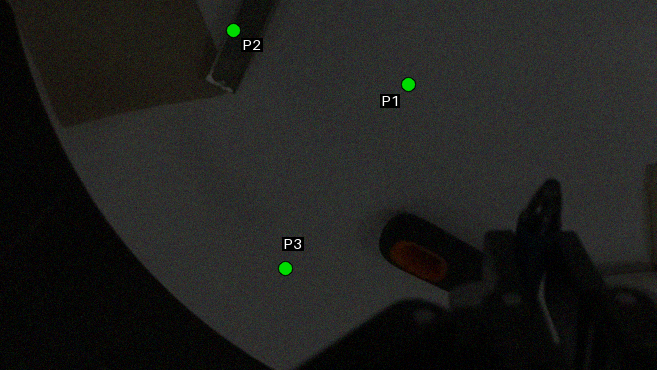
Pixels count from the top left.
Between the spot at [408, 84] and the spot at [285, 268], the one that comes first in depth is the spot at [408, 84].
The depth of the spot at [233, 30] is 36 centimeters.
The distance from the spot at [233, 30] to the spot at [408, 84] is 10 centimeters.
